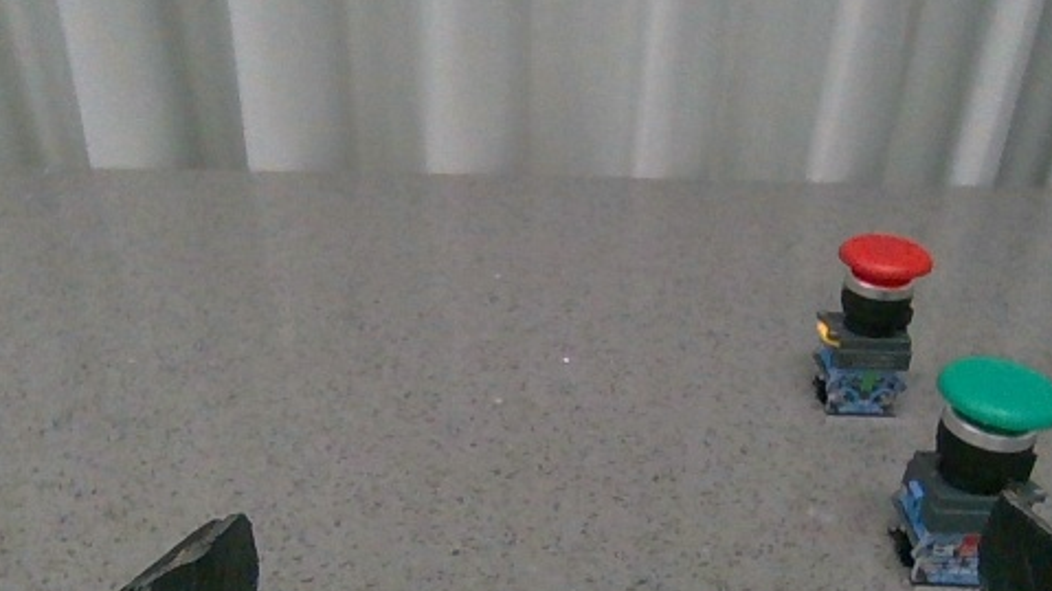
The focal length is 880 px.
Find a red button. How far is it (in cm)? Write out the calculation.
Location: (881, 260)
Edges: (842, 260), (932, 260)
Size in the image = 932 − 842 = 90 px
Real size ≈ 3.7 cm
Distance from the camera = focal length × real size / size in the image = 880 × 3.7 / 90 = 36.2 cm
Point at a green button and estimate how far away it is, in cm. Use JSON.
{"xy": [998, 394], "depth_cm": 27.9}
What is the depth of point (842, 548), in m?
0.320
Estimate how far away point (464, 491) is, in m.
0.346
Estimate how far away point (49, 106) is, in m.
0.680
